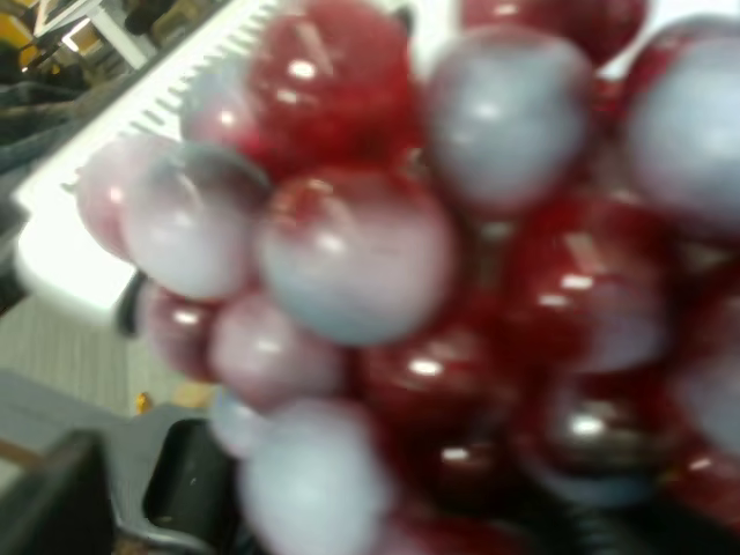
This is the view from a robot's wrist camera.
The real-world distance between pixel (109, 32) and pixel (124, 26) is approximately 1.0 cm.
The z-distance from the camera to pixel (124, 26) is 39.9 cm.
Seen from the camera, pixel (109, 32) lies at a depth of 39.5 cm.
